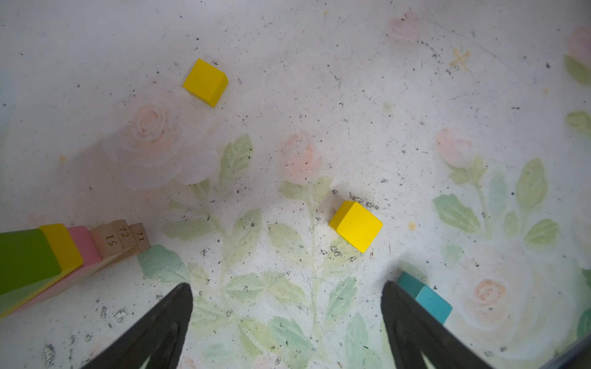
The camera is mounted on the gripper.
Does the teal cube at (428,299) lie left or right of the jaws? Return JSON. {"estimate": "right"}
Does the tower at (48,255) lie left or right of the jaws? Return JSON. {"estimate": "left"}
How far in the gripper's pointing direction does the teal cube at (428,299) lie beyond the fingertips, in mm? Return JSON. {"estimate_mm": 48}
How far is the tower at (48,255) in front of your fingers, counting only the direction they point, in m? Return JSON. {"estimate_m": 0.029}
